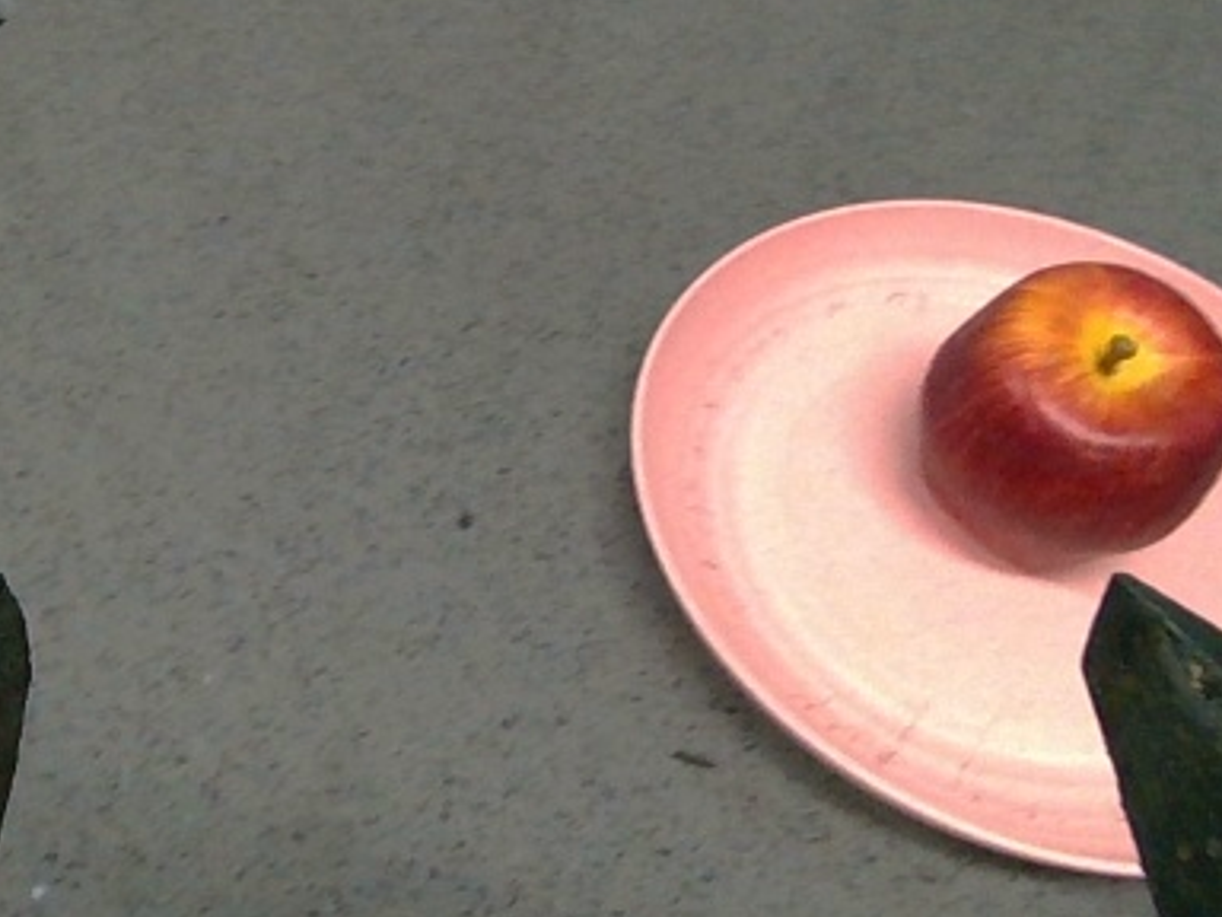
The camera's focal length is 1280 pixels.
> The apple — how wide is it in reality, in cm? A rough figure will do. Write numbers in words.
Eight centimetres.
